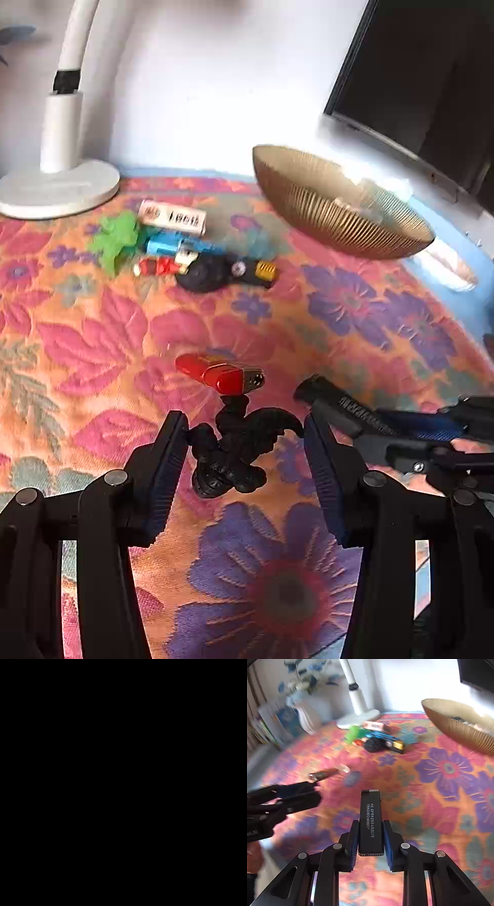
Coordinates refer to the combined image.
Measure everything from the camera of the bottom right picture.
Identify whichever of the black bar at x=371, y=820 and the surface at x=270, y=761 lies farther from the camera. surface at x=270, y=761
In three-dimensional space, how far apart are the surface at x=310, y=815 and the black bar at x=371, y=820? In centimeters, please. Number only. 10.5
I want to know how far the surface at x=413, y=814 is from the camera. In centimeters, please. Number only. 12.8
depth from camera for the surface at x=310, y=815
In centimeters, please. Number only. 15.8
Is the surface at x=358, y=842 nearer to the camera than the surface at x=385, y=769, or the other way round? surface at x=358, y=842
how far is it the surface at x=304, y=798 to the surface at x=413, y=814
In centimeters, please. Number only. 12.5
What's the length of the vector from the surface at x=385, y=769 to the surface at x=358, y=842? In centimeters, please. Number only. 12.5
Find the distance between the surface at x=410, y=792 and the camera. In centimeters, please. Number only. 14.9
